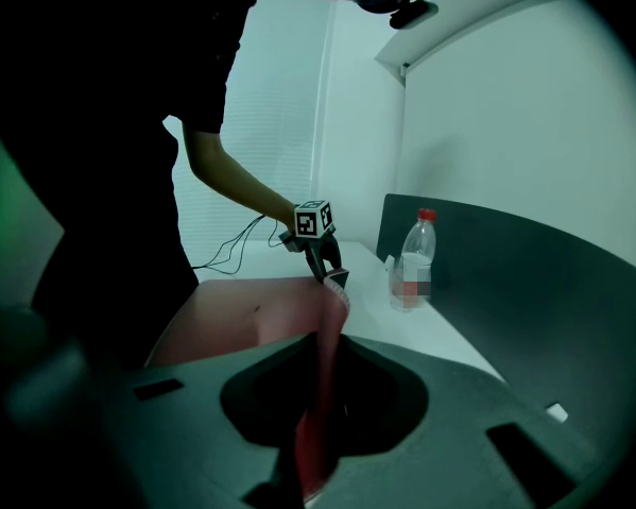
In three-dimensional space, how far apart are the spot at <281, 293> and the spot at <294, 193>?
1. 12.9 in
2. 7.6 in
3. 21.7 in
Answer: 3.
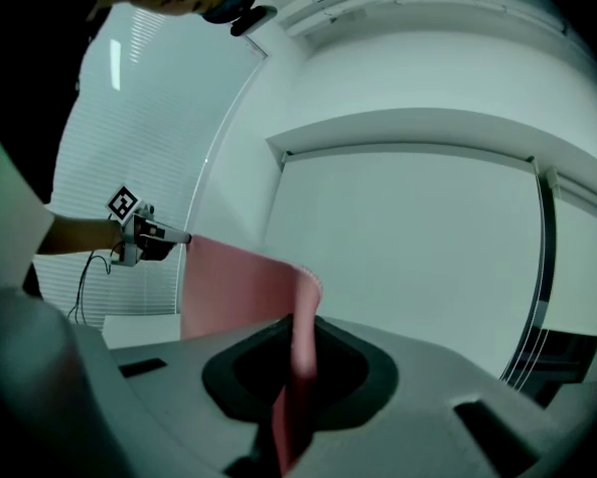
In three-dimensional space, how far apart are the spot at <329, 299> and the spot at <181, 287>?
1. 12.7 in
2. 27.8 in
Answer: 2.
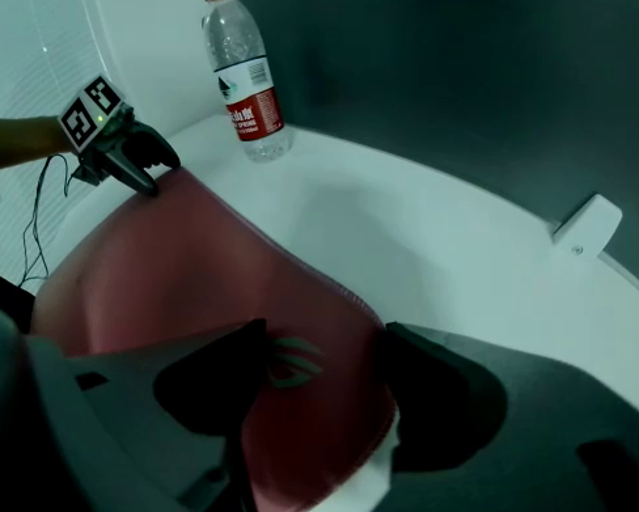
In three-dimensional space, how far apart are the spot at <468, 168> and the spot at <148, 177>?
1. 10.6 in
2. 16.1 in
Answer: 2.
